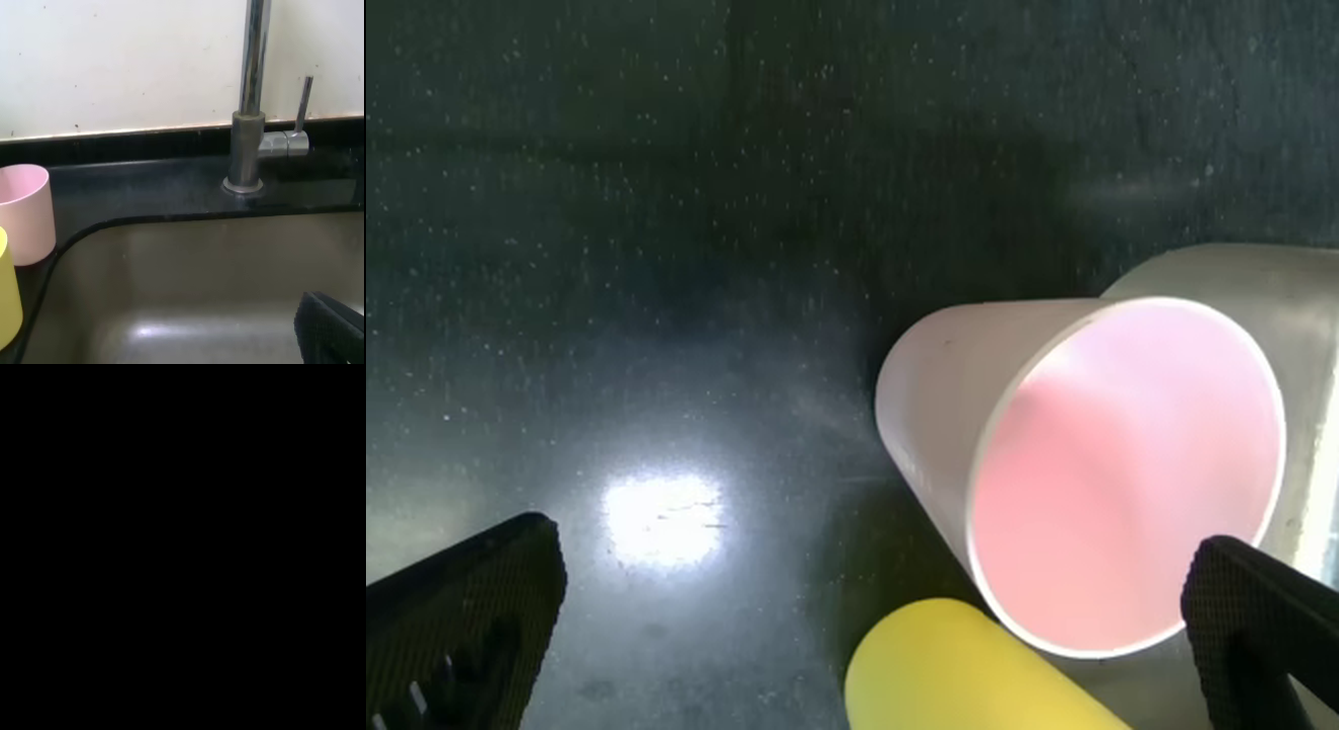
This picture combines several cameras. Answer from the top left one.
In the gripper's forward direction, the gap from the tips to the tap seen at (250, 91) measures 0.303 metres.
To be in line with the tap seen at (250, 91), the fingertips should slide 0.120 metres to the right.
